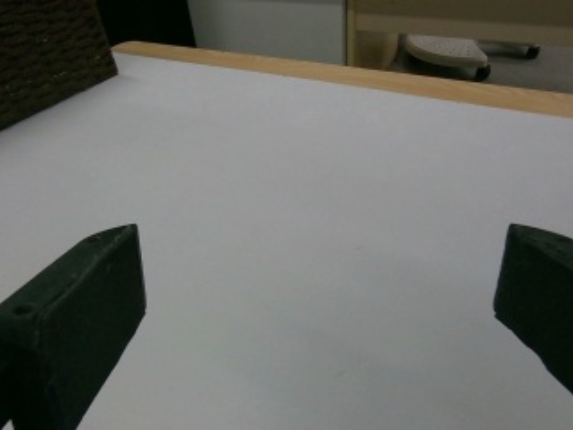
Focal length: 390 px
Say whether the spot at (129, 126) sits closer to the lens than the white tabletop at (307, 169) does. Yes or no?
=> No
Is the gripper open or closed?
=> The gripper is open, with its two fingers held wide apart.
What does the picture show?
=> A robot gripper's dark fingers over a mostly bare white table with a wooden edge, with part of a dark brown woven object at the upper left and furniture in the background.
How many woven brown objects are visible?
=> Just one.
